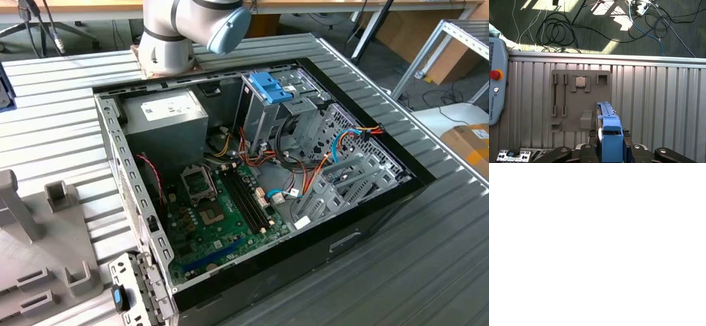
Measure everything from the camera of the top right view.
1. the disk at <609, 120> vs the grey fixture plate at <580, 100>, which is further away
grey fixture plate
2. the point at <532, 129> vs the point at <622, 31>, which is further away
point at <622, 31>
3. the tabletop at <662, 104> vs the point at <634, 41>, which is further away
point at <634, 41>
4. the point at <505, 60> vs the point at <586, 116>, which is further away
point at <505, 60>
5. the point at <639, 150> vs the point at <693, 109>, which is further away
point at <693, 109>
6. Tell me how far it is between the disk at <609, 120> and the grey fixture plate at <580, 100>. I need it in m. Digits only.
0.355
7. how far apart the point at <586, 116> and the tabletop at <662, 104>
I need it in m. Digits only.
0.285
